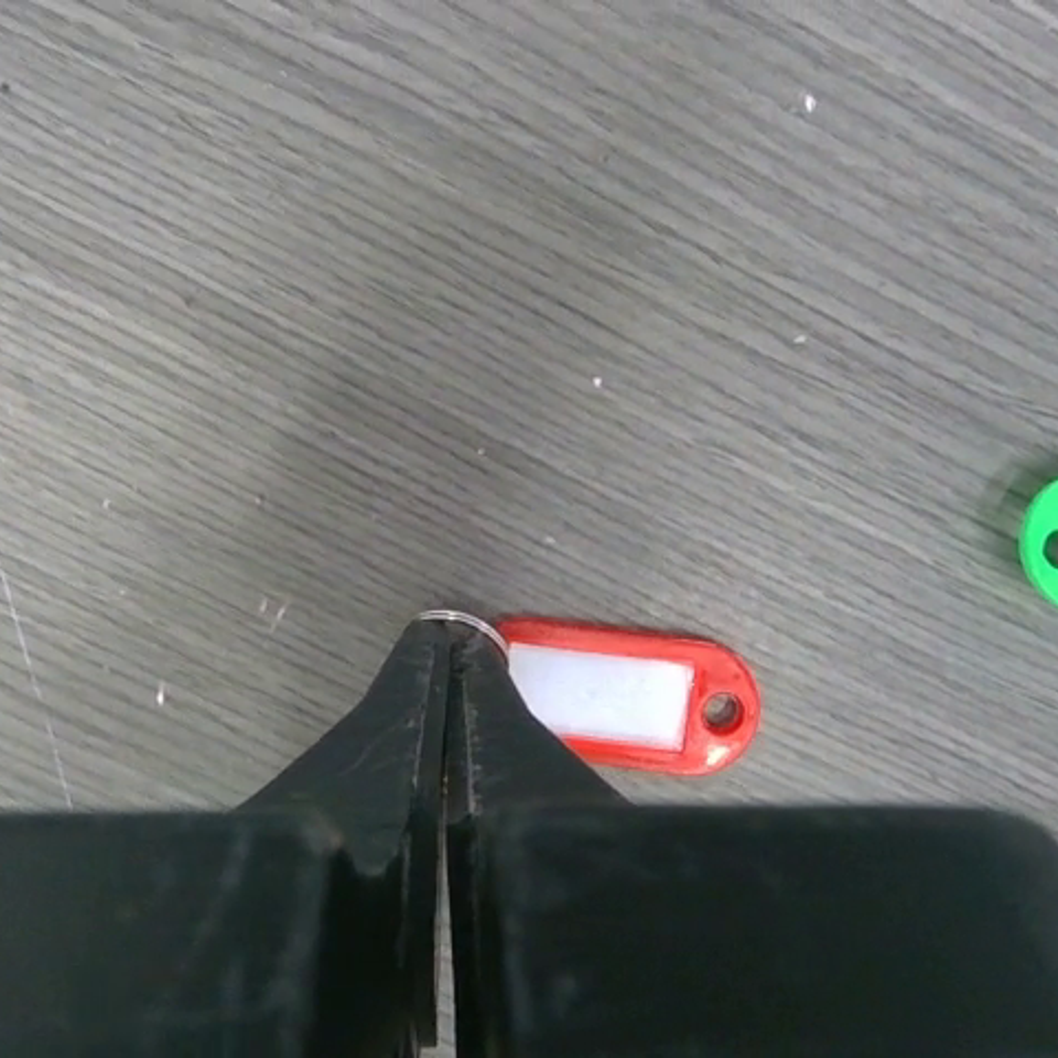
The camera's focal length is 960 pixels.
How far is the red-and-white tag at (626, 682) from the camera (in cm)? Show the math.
True size ≈ 2.3 cm
Edges: (615, 766), (633, 631)
Size in pixels = √((633 − 615)² + (766 − 631)²) = 136 px
Depth = focal length × true size / size in pixels = 960 × 2.3 / 136 = 16.2 cm
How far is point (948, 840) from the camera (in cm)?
3.4
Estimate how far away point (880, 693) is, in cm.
15.9
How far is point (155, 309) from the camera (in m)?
0.145
